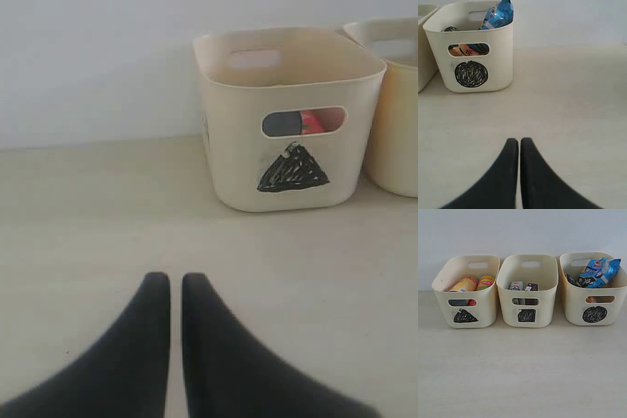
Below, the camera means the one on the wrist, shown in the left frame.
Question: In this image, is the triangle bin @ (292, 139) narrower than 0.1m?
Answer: No.

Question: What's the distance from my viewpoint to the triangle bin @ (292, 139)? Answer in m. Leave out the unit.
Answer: 0.416

